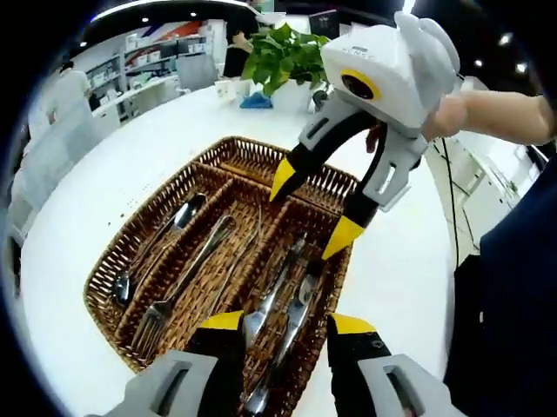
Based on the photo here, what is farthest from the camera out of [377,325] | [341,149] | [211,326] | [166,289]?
[341,149]

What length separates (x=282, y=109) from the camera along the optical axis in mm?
537

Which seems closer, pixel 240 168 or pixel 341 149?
pixel 240 168

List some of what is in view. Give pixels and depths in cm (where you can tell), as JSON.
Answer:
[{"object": "wicker basket", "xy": [232, 144], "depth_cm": 30.5}, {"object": "potted plant", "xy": [284, 56]}, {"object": "white table", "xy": [104, 174]}]

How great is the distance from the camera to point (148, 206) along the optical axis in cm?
19.0

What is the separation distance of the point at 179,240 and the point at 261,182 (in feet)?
0.545

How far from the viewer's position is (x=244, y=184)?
0.236 meters

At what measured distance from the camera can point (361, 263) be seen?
0.237 m

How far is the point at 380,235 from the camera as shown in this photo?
0.272 metres

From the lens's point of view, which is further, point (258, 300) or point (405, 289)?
point (405, 289)

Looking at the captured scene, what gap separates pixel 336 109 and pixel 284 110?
0.503 meters

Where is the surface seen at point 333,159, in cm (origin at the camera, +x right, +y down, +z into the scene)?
(10.2, -14.5, 38.9)

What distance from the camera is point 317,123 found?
0.142 metres

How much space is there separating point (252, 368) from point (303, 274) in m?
0.122

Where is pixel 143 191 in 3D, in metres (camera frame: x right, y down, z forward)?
(-0.272, -0.060, 0.261)

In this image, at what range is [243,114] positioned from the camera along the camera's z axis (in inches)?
19.59

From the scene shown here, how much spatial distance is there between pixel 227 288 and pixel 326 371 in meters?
0.143

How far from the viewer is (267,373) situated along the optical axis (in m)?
0.135
